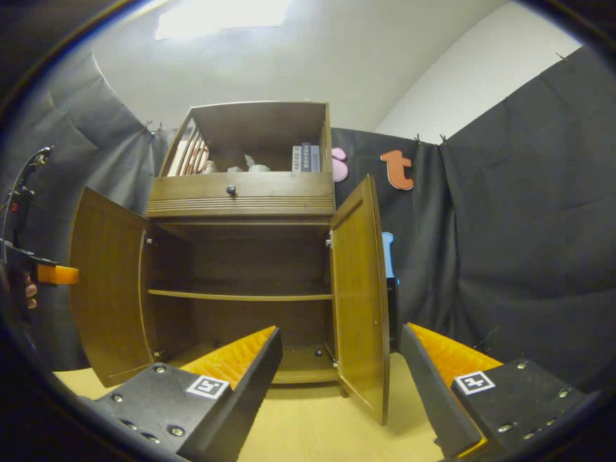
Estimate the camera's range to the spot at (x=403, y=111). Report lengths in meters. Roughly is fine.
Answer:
1.92 meters
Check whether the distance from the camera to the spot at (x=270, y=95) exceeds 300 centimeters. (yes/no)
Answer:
No
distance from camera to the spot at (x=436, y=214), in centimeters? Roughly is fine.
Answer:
105 centimeters
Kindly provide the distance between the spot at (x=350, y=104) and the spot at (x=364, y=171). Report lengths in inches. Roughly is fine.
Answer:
67 inches
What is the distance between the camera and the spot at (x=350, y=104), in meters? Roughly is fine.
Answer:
2.24 meters
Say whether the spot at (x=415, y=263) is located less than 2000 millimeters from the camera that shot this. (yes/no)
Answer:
Yes
